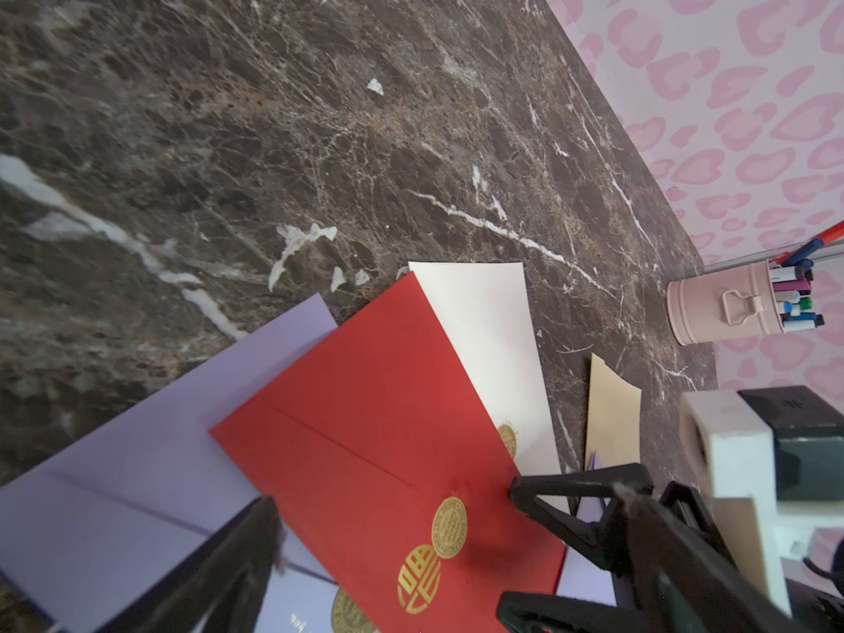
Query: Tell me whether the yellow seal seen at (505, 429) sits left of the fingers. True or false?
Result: false
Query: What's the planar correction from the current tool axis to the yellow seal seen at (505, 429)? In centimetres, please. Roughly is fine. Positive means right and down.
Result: (3, 8)
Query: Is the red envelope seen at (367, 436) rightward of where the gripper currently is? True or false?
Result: false
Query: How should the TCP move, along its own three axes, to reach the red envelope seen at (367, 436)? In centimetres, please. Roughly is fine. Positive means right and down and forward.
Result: (-4, 3, 6)
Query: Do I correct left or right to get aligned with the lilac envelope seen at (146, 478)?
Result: left
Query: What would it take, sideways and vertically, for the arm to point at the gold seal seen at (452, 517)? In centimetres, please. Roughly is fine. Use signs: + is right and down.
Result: (0, 9)
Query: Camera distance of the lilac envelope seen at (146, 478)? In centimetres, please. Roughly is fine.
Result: 11
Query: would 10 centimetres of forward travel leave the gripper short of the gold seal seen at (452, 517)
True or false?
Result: false
